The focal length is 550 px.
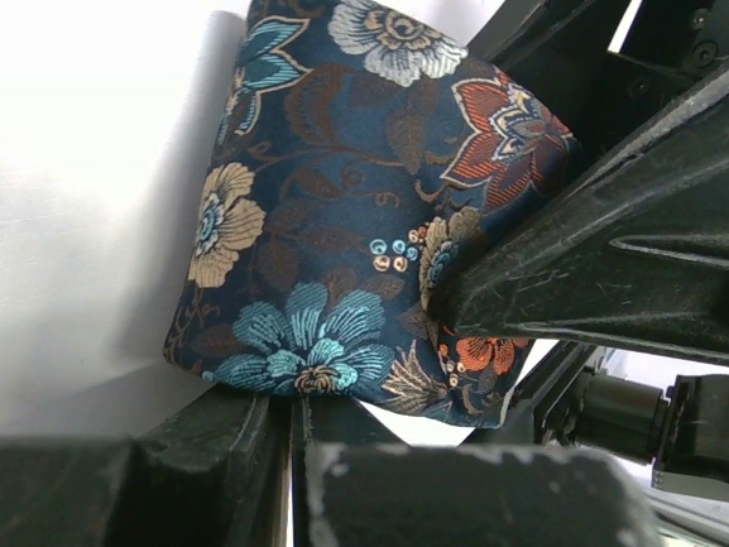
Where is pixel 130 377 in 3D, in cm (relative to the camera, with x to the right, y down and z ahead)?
(-5.1, 2.3, 11.4)

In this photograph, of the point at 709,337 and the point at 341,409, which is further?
the point at 709,337

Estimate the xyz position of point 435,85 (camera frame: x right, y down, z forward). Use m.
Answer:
(0.013, -0.037, 0.109)

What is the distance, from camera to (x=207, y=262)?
0.10 m

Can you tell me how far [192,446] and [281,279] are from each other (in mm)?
35

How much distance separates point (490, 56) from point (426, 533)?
15.0 centimetres

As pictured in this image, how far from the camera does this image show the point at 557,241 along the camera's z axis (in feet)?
0.37

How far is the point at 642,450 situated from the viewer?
43.3cm

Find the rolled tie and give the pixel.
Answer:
(335, 210)

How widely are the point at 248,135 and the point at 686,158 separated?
83mm

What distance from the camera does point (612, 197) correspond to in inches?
4.41

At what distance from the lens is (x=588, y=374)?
0.47m

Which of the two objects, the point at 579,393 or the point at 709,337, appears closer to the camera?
the point at 709,337

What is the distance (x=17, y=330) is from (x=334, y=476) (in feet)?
0.28

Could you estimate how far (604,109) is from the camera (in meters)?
0.17

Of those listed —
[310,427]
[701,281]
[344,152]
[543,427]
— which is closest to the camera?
[310,427]

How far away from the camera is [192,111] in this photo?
118 mm

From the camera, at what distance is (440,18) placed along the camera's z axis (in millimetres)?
203
